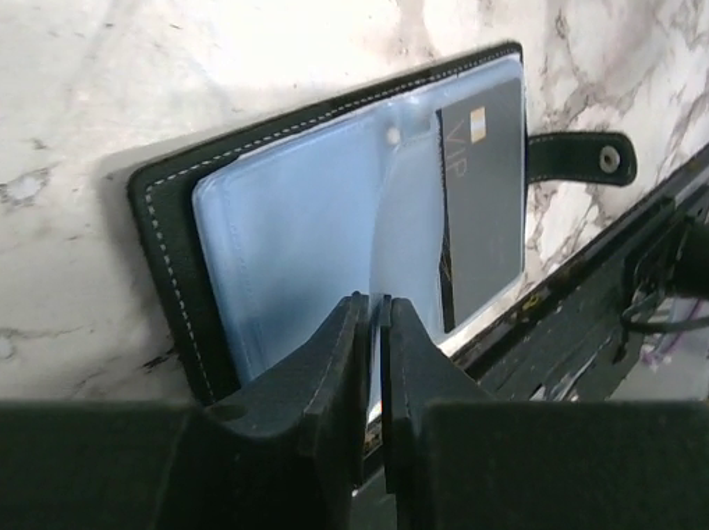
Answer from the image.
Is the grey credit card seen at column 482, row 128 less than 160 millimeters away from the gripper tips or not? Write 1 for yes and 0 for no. 1
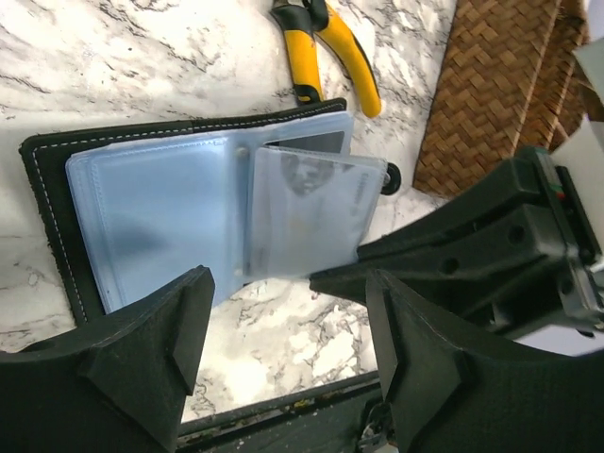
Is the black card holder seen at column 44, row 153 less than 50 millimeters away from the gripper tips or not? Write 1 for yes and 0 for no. 0
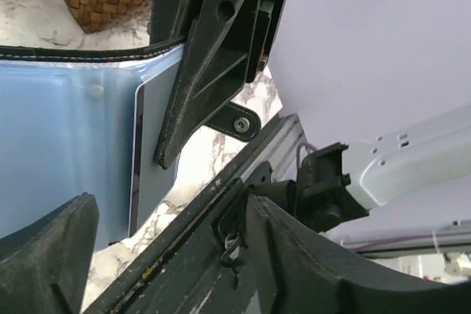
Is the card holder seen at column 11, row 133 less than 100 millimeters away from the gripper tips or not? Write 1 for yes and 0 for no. 1
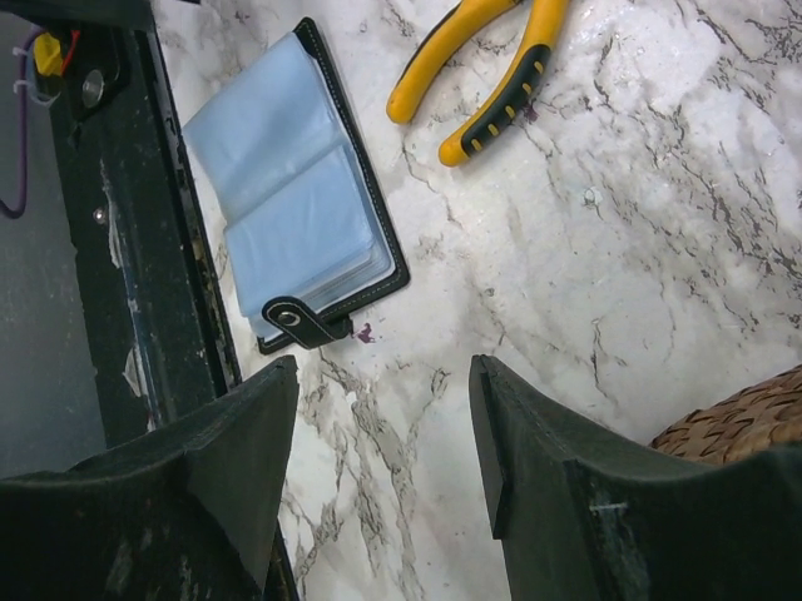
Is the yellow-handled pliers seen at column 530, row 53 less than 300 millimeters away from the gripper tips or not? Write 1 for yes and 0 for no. 1
